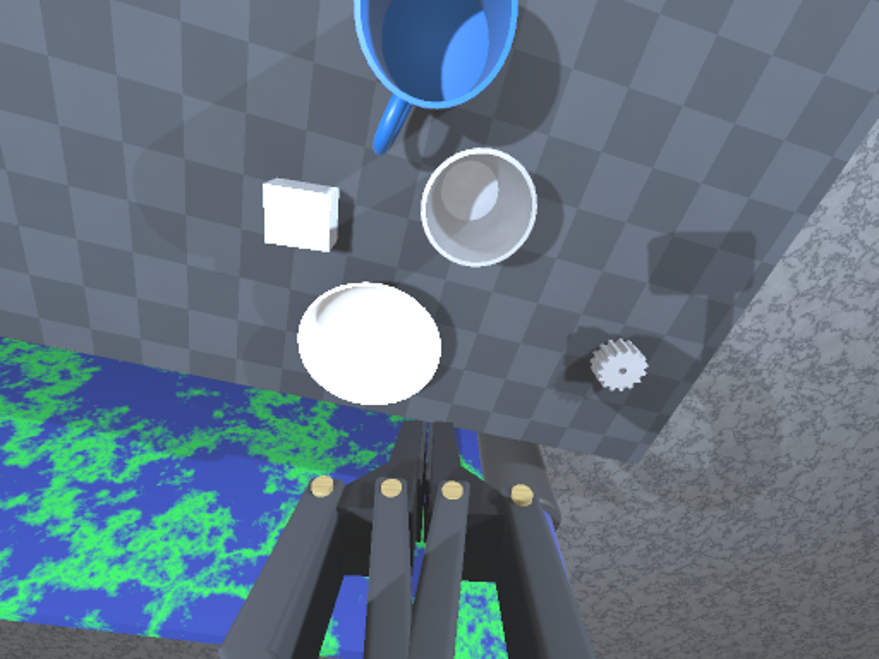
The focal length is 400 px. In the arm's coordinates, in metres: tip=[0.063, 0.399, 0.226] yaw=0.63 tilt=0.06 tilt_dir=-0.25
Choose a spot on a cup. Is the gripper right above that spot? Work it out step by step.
Cup: pixel (478, 206)
Where the gripper would land: (431, 230)
Gap right in the image ≈ 0.038 m
Gap up in the image ≈ 0.022 m
Image right, in the arm's axes = (cos(yaw), sin(yaw)) = (cos(0.63), sin(0.63)) = (0.808, 0.589)
Image up, in the arm's axes = (-sin(yaw), cos(yaw)) = (-0.589, 0.808)
Move = gap right × image right + gap up × image up = 0.038 × (0.808, 0.589) + 0.022 × (-0.589, 0.808) = (0.018, 0.040) m
Target = tip + move = (0.063, 0.399) + (0.018, 0.040) = (0.081, 0.439) m
Distance to move = √(0.018² + 0.040²) = 0.044 m
Lined up (within 0.02 m)? 0.044 ≥ 0.02, so no
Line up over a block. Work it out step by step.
Block: pixel (301, 213)
Where the gripper would land: (431, 230)
Gap right in the image ≈ -0.099 m
Gap up in the image ≈ 0.018 m
Image right, in the arm's axes = (cos(yaw), sin(yaw)) = (cos(0.63), sin(0.63)) = (0.808, 0.589)
Image up, in the arm's axes = (-sin(yaw), cos(yaw)) = (-0.589, 0.808)
Move = gap right × image right + gap up × image up = -0.099 × (0.808, 0.589) + 0.018 × (-0.589, 0.808) = (-0.091, -0.044) m
Target = tip + move = (0.063, 0.399) + (-0.091, -0.044) = (-0.028, 0.355) m
Distance to move = √((-0.091)² + (-0.044)²) = 0.101 m
Lined up before the move (within 0.02 m)? 0.101 ≥ 0.02, so no
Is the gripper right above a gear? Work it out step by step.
Gear: pixel (618, 364)
Where the gripper would land: (431, 230)
Gap right in the image ≈ 0.182 m
Gap up in the image ≈ -0.118 m
Image right, in the arm's axes = (cos(yaw), sin(yaw)) = (cos(0.63), sin(0.63)) = (0.808, 0.589)
Image up, in the arm's axes = (-sin(yaw), cos(yaw)) = (-0.589, 0.808)
Move = gap right × image right + gap up × image up = 0.182 × (0.808, 0.589) + (-0.118) × (-0.589, 0.808) = (0.217, 0.012) m
Target = tip + move = (0.063, 0.399) + (0.217, 0.012) = (0.280, 0.411) m
Distance to move = √(0.217² + 0.012²) = 0.217 m
Lined up (within 0.02 m)? 0.217 ≥ 0.02, so no
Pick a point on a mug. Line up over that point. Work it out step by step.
Mug: pixel (431, 52)
Where the gripper would land: (431, 230)
Gap right in the image ≈ -0.002 m
Gap up in the image ≈ 0.126 m
Image right, in the arm's axes = (cos(yaw), sin(yaw)) = (cos(0.63), sin(0.63)) = (0.808, 0.589)
Image up, in the arm's axes = (-sin(yaw), cos(yaw)) = (-0.589, 0.808)
Move = gap right × image right + gap up × image up = -0.002 × (0.808, 0.589) + 0.126 × (-0.589, 0.808) = (-0.076, 0.101) m
Target = tip + move = (0.063, 0.399) + (-0.076, 0.101) = (-0.013, 0.500) m
Distance to move = √((-0.076)² + 0.101²) = 0.126 m
Lined up before the move (within 0.02 m)? 0.126 ≥ 0.02, so no
